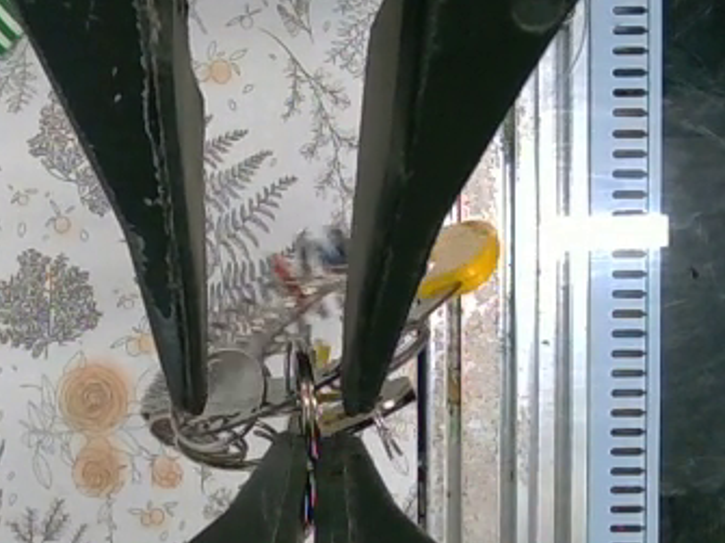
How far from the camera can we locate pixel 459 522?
0.464m

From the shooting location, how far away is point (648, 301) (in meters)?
0.473

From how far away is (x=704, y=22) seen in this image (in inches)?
18.99

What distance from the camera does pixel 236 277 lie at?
1.530ft

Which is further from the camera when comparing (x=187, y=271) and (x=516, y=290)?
(x=516, y=290)

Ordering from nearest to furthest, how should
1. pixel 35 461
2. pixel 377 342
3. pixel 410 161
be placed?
pixel 410 161 → pixel 377 342 → pixel 35 461

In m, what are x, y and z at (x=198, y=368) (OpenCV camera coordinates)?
(-0.027, 0.016, 0.136)

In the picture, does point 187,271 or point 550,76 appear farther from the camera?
point 550,76

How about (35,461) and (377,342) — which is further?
(35,461)

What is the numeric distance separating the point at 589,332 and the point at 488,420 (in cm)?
7.5

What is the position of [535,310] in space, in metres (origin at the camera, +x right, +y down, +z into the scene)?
(0.096, 0.022, 0.471)

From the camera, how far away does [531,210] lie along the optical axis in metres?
0.474

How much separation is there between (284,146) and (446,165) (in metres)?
0.367

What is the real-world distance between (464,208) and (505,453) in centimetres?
13.8

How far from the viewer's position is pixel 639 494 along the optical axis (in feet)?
1.533

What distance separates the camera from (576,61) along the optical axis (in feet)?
1.569

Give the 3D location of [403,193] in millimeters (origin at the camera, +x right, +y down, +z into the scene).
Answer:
(5, -10, 115)

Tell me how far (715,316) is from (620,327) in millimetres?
53

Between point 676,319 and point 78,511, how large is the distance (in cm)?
35.1

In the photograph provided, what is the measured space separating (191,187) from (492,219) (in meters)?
0.364

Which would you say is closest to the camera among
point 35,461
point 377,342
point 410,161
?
point 410,161

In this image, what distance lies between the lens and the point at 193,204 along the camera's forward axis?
12.5cm

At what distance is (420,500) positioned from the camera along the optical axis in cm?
46.4
